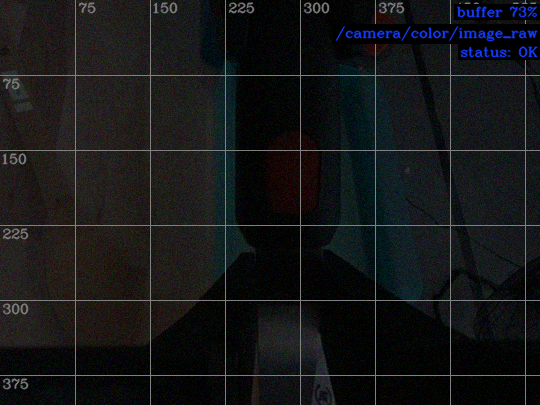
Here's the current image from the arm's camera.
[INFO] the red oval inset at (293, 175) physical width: 0.5 in
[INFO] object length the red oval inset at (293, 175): 0.8 in
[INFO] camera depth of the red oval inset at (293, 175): 3.4 in
